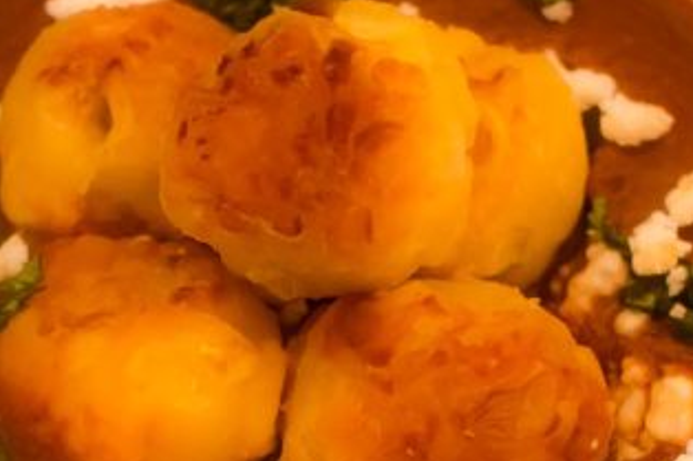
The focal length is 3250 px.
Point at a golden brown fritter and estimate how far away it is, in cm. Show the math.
Pixel: (438, 406)
Edges: (285, 433), (603, 380)
Size in pixels = √((603 − 285)² + (433 − 380)²) = 322 px
Real size ≈ 2.9 cm
Depth = focal length × real size / size in pixels = 3250 × 2.9 / 322 = 29.3 cm
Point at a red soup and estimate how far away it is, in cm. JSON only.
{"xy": [332, 358], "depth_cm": 29.8}
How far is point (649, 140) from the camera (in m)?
0.32
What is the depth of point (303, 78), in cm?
29.0
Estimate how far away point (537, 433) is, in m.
0.29
